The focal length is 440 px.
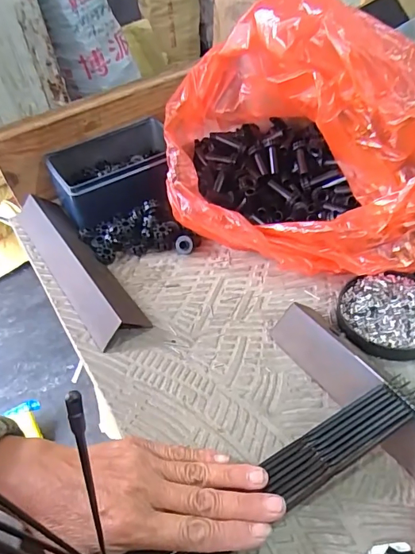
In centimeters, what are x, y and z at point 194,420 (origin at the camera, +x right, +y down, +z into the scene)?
(-1.0, 10.8, 32.7)

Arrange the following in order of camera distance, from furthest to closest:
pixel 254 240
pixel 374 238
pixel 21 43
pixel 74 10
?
pixel 74 10, pixel 21 43, pixel 254 240, pixel 374 238

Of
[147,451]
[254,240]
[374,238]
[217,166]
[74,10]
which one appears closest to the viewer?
[147,451]

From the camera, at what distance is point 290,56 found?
0.369 metres

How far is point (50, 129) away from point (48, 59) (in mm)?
1846

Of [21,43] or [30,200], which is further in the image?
[21,43]

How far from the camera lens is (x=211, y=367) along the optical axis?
360mm

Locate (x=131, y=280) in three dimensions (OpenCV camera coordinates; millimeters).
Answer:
(-77, 4, 440)

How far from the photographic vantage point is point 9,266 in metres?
1.704

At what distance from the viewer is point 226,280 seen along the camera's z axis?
0.429 metres

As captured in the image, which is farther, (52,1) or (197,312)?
(52,1)

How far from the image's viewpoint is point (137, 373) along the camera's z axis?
36.0cm

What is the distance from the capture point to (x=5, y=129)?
1.589 ft

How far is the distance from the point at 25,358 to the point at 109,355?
119.7 cm

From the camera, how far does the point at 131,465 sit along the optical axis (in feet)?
0.903

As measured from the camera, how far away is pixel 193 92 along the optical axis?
18.23 inches

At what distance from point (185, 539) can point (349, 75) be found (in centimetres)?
33.9

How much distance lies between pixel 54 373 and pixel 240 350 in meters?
1.153

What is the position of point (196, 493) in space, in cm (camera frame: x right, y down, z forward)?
(-0.7, 13.3, 26.6)

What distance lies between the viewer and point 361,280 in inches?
15.66

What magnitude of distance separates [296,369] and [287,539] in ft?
0.406

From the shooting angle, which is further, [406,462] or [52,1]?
[52,1]

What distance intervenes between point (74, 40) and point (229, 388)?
92.11 inches
